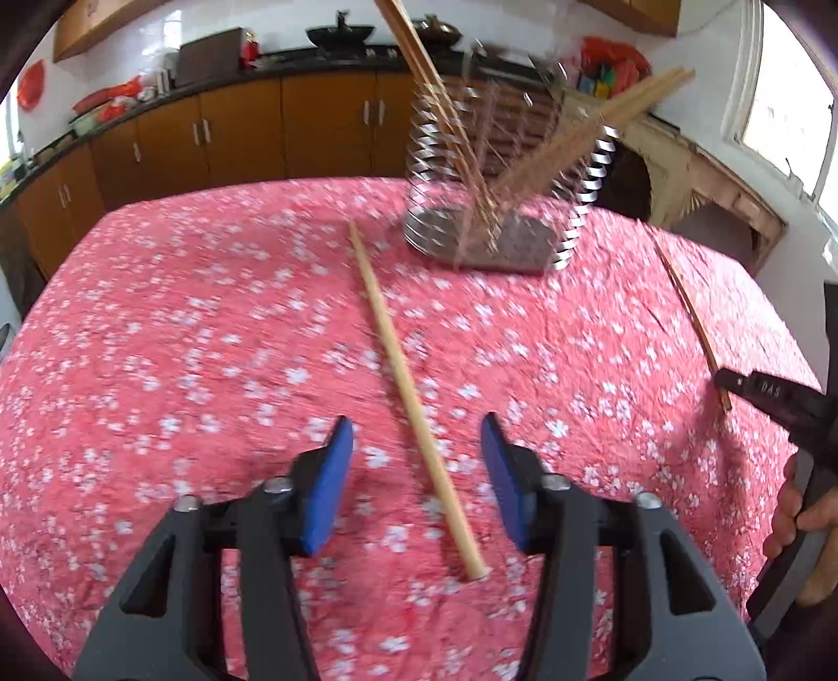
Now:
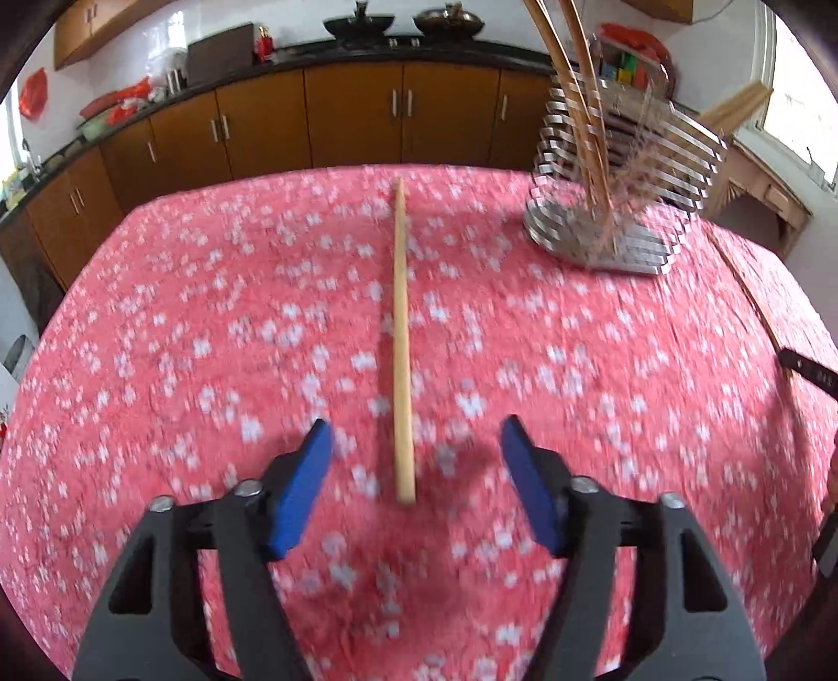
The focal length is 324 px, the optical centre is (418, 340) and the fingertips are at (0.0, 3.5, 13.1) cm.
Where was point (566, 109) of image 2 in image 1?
[429, 105]
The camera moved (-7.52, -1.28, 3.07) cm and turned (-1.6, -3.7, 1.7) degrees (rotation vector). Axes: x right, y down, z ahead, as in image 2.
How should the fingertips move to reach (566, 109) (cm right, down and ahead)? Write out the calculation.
Same point in image 1: (429, 105)
Lens distortion: too large to triangulate
Depth by eye: about 14.7 cm
Right of the camera: about 9.2 cm
Down from the camera: about -14.4 cm
From the fingertips = (right, down, depth) - fingertips = (9.2, -14.4, 14.7) - (0.0, 3.5, 13.1) = (9.2, -17.9, 1.6) cm
Would closing now pinch that exact spot? no
